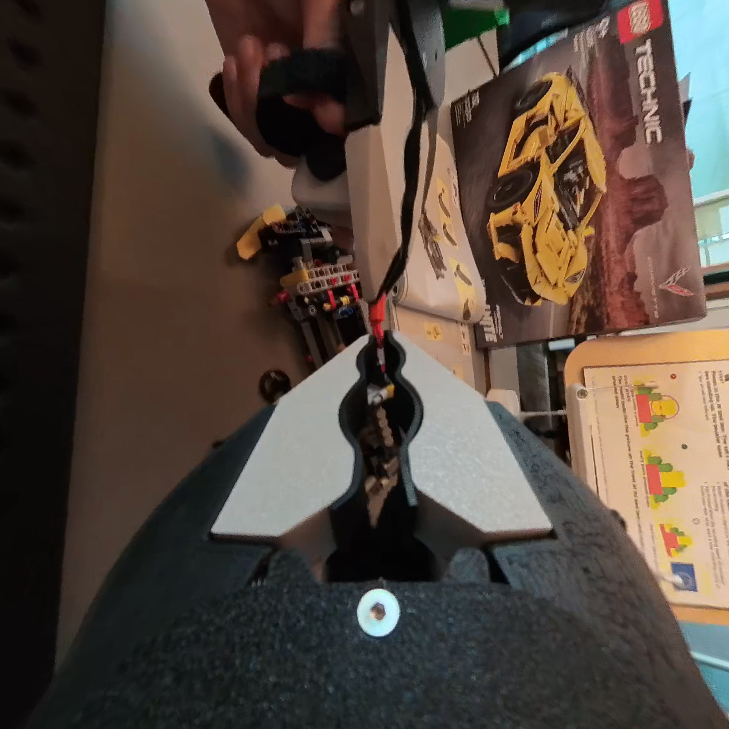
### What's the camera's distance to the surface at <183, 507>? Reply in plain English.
The camera is separated from the surface at <183, 507> by 70mm.

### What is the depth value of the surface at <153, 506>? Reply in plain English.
In this image, the depth of the surface at <153, 506> is roughly 179mm.

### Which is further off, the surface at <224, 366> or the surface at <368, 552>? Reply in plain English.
Out of the surface at <224, 366> and the surface at <368, 552>, the one further from the camera is the surface at <368, 552>.

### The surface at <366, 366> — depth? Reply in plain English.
The camera's distance to the surface at <366, 366> comes out to 118mm.

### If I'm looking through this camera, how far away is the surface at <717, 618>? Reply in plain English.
From the look of it, the surface at <717, 618> is 363mm from the camera.

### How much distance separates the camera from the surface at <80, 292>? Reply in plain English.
The z-distance from the camera to the surface at <80, 292> is 158mm.

